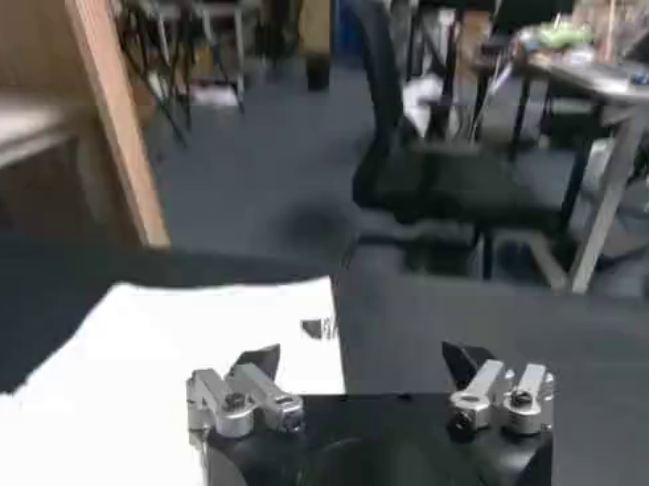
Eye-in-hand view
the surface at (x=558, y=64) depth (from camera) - 4.9 feet
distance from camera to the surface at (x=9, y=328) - 1.1 feet
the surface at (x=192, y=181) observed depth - 9.2 feet
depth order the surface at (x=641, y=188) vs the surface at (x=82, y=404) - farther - The surface at (x=641, y=188)
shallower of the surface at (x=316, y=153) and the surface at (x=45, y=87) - The surface at (x=45, y=87)
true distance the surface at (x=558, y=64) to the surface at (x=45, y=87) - 5.4 feet
